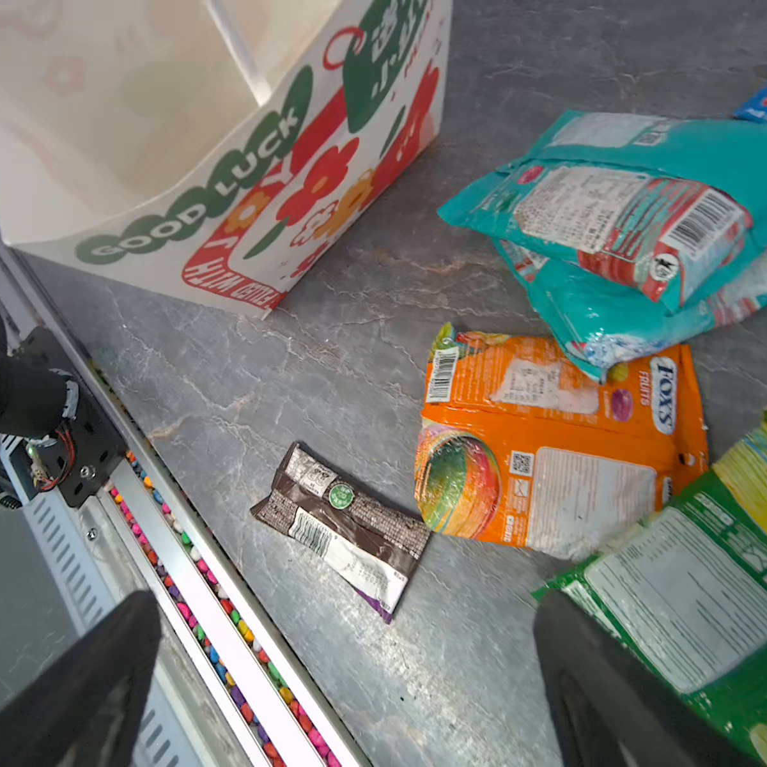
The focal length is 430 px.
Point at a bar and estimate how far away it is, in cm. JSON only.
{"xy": [342, 531], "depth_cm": 27.6}
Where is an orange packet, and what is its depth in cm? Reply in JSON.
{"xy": [562, 426], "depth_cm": 23.9}
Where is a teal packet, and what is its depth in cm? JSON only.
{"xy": [762, 158], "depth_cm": 21.2}
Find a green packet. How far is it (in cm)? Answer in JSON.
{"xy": [762, 598], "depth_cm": 18.9}
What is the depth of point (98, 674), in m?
0.073
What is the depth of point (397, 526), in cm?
27.4
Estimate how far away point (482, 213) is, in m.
0.280
